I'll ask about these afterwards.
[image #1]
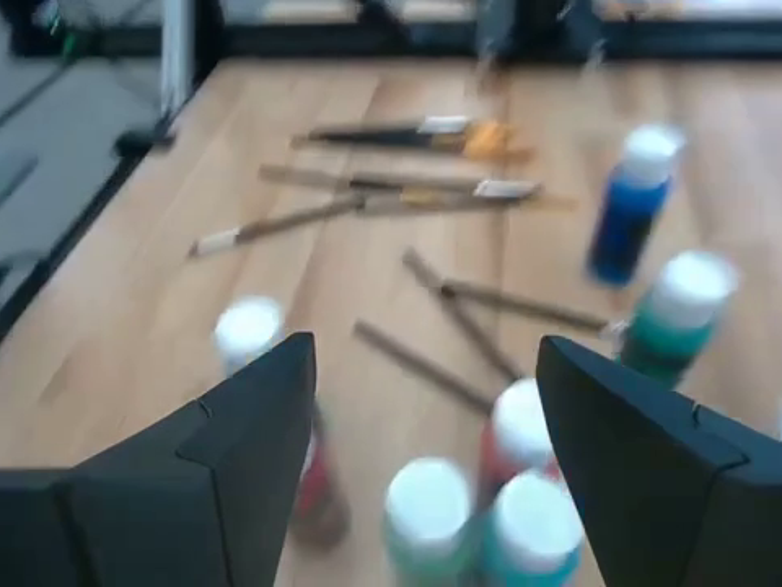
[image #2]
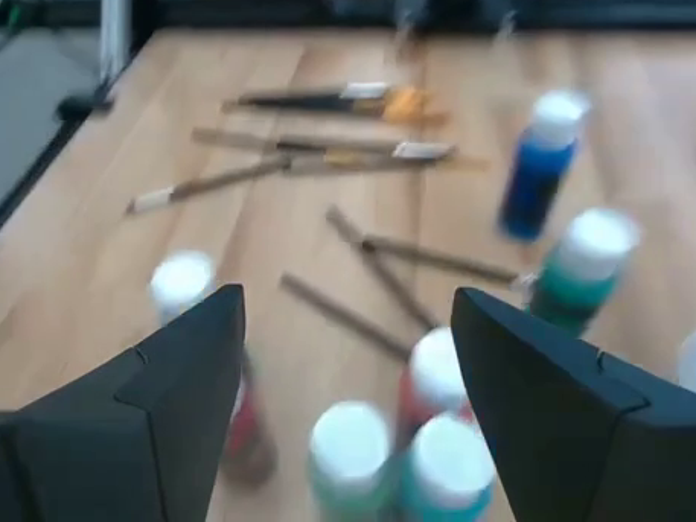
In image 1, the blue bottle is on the right.
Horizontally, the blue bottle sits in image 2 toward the right.
